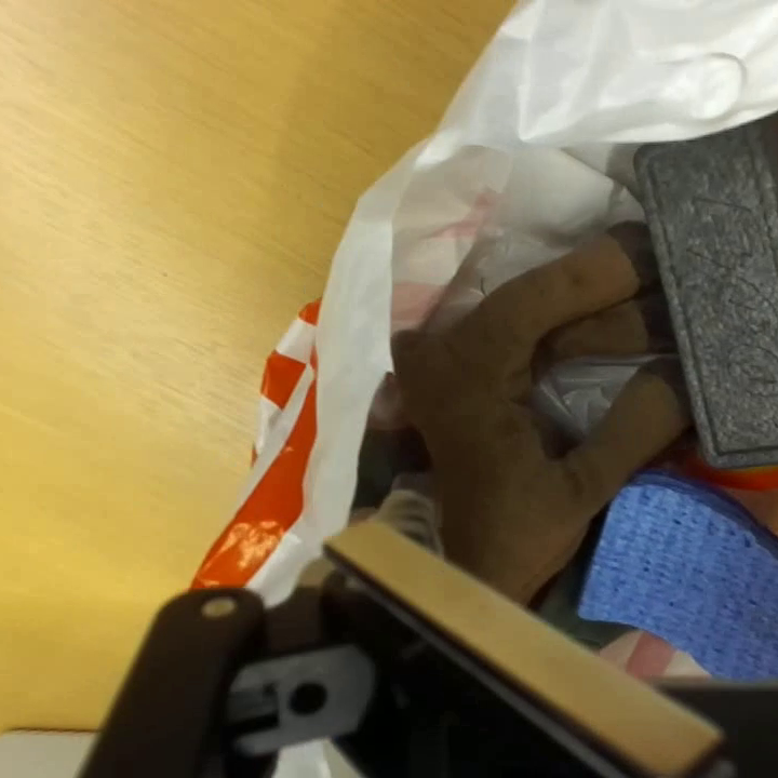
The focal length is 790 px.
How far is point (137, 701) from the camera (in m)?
0.084
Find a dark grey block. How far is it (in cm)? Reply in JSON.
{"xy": [719, 179], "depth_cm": 26.0}
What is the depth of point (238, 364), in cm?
38.6
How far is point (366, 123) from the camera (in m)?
0.326
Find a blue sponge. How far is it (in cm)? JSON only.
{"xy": [695, 579], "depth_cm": 31.0}
